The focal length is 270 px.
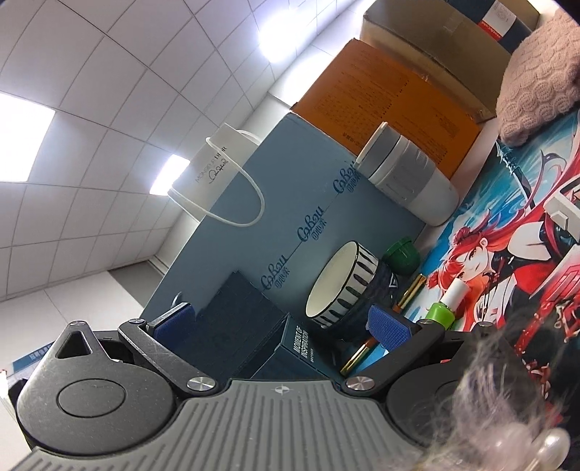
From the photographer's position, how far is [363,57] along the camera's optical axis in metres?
0.38

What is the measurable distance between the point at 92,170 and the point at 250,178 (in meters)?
2.28

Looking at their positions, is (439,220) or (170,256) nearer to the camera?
(439,220)

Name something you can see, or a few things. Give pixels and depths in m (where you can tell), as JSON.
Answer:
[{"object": "blue paper bag", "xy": [290, 202], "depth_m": 0.386}, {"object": "green cap", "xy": [400, 255], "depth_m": 0.307}, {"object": "orange box", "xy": [384, 94], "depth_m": 0.384}, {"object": "dark box", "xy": [300, 348], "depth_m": 0.279}, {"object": "anime desk mat", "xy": [508, 232], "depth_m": 0.171}, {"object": "pink knit cloth", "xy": [536, 72]}]

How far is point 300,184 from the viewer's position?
385mm

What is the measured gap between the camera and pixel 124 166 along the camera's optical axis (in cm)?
229.0

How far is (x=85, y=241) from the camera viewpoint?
2.38 meters

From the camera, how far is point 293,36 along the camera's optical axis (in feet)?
9.87

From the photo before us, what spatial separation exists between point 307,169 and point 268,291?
0.19 meters

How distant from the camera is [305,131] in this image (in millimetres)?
385

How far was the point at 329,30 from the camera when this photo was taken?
3.38 m

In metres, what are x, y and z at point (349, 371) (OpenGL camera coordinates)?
(0.079, -0.147, -0.276)

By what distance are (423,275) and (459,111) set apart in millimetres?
316

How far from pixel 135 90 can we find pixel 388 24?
215.6 cm

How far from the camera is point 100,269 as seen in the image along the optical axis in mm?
2990

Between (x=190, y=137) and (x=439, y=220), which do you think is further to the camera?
(x=190, y=137)

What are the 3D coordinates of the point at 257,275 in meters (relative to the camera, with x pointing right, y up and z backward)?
(-0.031, -0.049, -0.389)

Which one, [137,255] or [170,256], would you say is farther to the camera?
[170,256]
